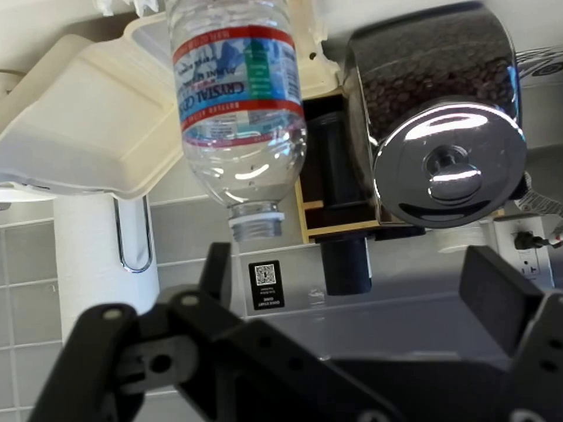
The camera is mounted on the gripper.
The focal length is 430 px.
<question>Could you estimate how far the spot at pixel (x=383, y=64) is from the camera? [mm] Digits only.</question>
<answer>384</answer>
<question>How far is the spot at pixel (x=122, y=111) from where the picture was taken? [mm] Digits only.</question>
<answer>451</answer>
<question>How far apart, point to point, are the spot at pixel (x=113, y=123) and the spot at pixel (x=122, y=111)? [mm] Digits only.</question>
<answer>19</answer>
